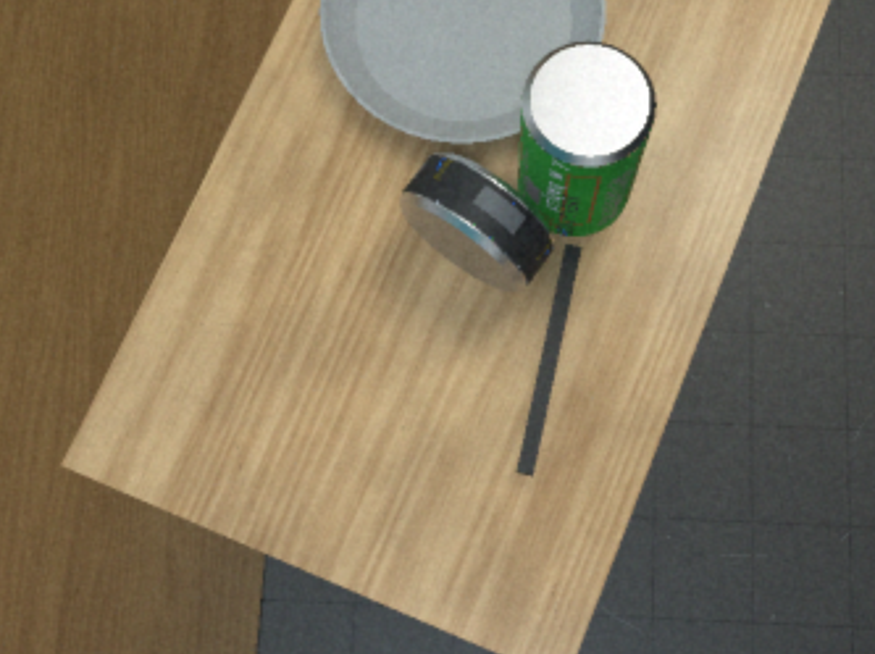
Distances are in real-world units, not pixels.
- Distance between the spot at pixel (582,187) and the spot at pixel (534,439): 14.4cm
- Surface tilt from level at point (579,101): 0°
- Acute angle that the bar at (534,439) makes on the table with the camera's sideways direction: 77°
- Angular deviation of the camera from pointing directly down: 13°
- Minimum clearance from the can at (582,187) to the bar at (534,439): 0.6cm
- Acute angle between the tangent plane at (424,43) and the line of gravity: 90°
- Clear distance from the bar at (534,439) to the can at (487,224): 1.6cm
